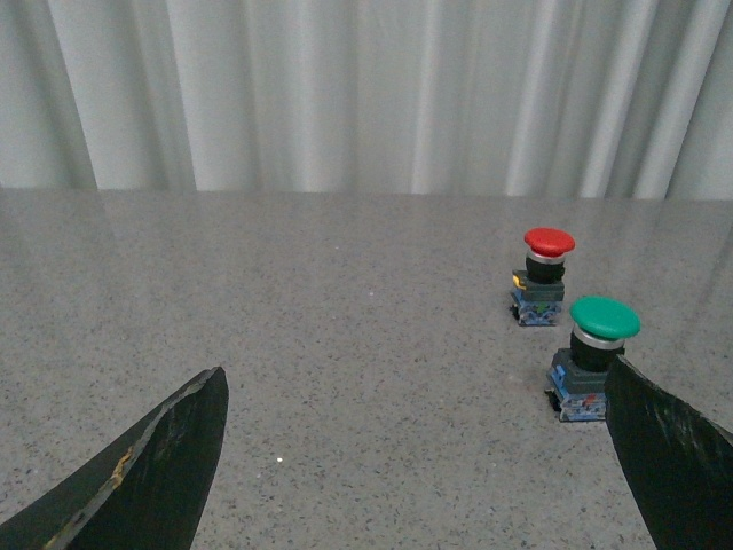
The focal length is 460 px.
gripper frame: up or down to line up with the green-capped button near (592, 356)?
down
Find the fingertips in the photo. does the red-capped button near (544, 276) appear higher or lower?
higher
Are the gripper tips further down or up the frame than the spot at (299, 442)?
up
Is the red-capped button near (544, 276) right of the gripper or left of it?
right
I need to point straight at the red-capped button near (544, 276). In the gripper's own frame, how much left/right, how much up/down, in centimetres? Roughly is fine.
14 right and 11 down
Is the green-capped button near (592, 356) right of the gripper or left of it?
right
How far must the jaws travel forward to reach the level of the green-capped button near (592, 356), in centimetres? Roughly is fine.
14
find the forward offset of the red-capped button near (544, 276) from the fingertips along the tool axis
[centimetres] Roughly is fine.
24
